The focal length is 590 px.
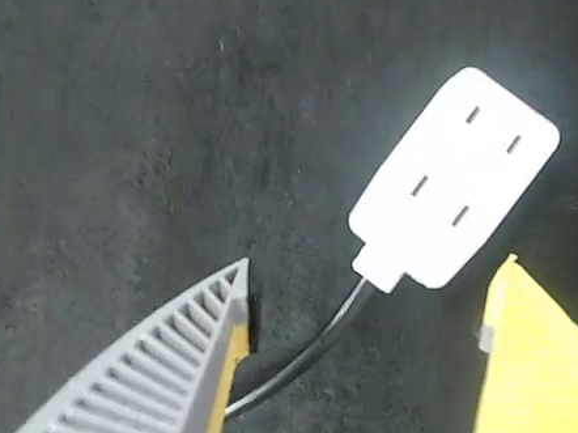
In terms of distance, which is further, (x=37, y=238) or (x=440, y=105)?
(x=37, y=238)

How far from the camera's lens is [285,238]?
0.544 ft

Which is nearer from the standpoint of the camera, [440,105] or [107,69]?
[440,105]

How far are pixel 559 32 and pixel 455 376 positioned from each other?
96 millimetres

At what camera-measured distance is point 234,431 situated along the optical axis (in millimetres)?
170

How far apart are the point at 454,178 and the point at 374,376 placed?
60 mm

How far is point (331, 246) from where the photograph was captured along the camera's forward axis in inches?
6.49

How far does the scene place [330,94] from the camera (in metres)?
0.16

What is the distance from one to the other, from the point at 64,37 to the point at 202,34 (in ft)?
0.13

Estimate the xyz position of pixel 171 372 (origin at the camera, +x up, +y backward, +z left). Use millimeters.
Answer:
(-25, -97, 19)

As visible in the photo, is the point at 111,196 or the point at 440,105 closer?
the point at 440,105

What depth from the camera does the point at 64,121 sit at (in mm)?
169

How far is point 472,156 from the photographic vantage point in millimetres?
142

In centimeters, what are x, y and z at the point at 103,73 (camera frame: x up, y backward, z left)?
(4.0, -16.7, 5.2)

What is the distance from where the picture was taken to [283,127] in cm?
16.4

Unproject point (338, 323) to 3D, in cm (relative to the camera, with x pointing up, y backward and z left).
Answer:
(-3.0, -16.6, -1.4)

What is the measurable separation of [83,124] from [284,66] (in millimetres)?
60

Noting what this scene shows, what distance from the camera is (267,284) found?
0.17m

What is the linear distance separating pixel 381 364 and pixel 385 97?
73 mm

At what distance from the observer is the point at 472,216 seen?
143 millimetres

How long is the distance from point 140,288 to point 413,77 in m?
0.10
